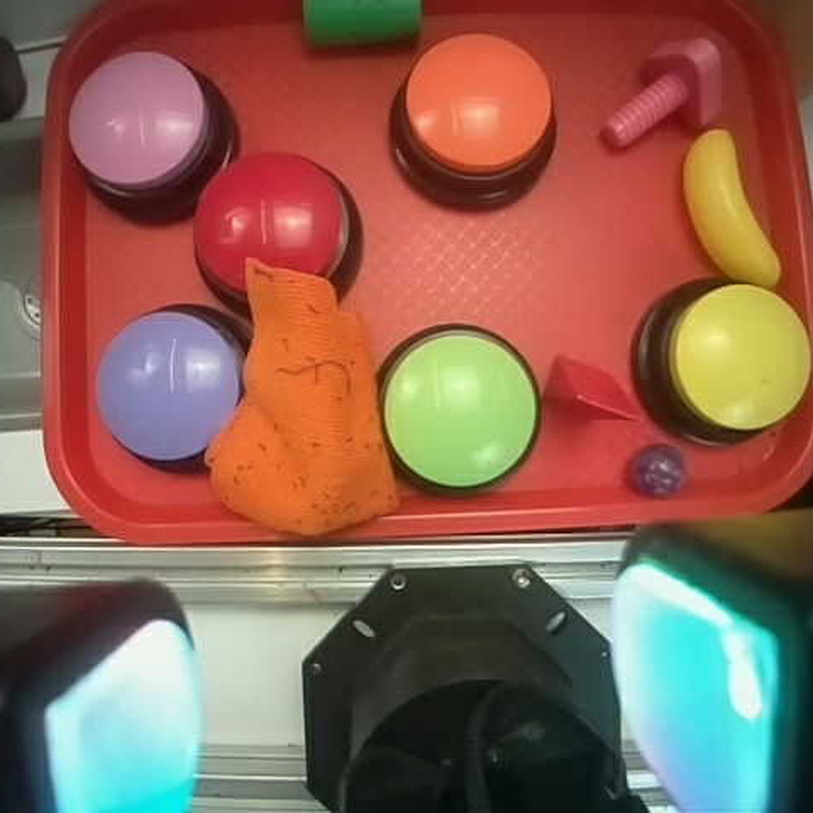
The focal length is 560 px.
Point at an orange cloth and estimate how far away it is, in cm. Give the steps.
Location: (302, 409)
Endpoints: (290, 532), (340, 305)
Size in pixels = √((340 - 290)² + (532 - 305)²) = 232 px
Real size ≈ 10.4 cm
Distance from the camera = focal length · real size / size in pixels = 560 · 10.4 / 232 = 25.1 cm
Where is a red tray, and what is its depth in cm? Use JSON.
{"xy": [571, 236], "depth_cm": 29.8}
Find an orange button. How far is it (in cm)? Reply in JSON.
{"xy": [476, 107], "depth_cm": 26.2}
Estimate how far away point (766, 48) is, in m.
0.296
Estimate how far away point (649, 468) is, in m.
0.282
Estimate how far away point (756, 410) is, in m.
0.270
